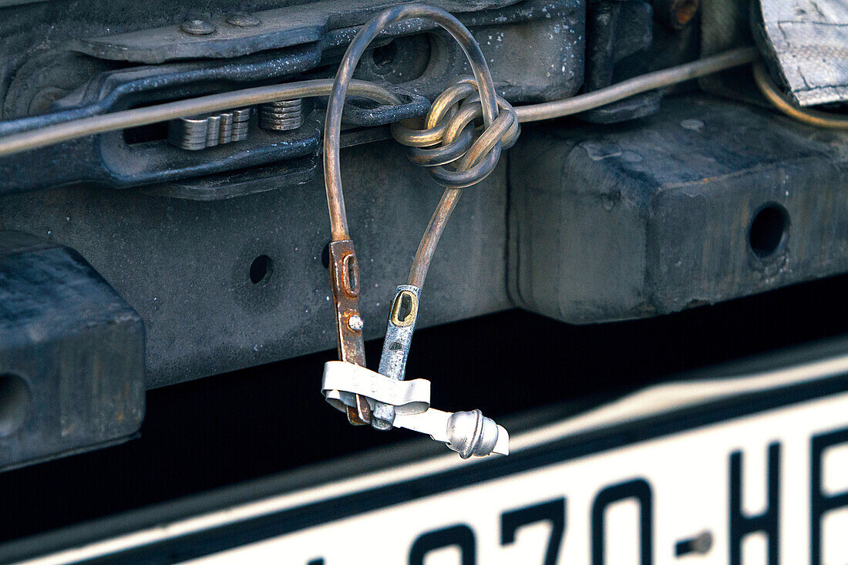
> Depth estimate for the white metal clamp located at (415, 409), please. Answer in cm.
Approx. 83.4 cm.
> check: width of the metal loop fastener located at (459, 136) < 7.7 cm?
Yes.
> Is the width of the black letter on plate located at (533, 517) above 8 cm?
No.
